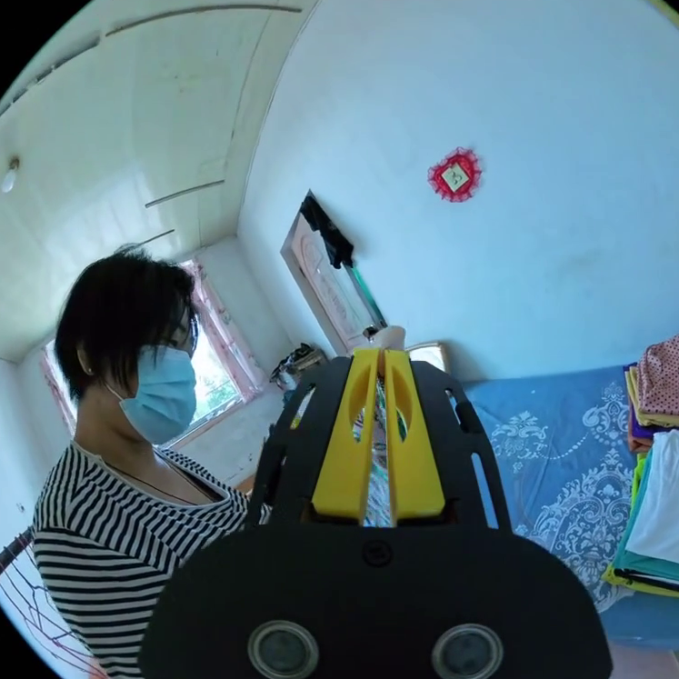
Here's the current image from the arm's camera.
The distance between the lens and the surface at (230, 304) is 463cm.
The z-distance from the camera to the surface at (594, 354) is 99cm.
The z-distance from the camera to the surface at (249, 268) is 489cm.
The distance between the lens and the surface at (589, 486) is 52cm.
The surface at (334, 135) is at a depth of 192cm.
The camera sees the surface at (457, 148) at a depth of 123cm.
